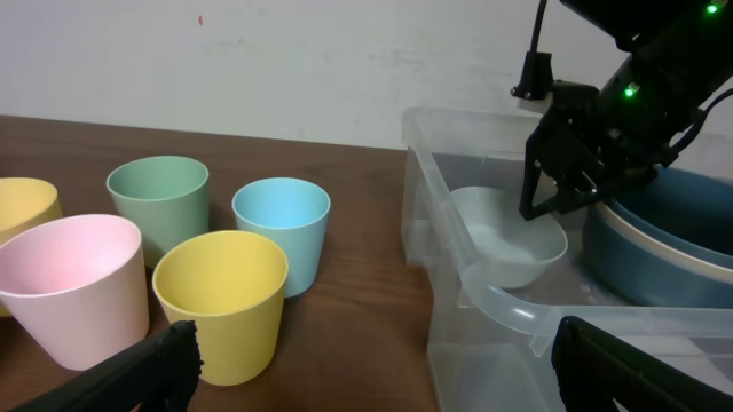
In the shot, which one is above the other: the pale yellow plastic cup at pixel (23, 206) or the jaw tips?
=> The pale yellow plastic cup at pixel (23, 206).
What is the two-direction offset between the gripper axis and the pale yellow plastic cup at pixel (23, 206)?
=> 260 millimeters to the left, then 49 millimeters down.
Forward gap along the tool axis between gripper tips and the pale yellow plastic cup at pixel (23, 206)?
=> 177 millimeters.
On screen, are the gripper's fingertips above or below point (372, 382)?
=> Above.
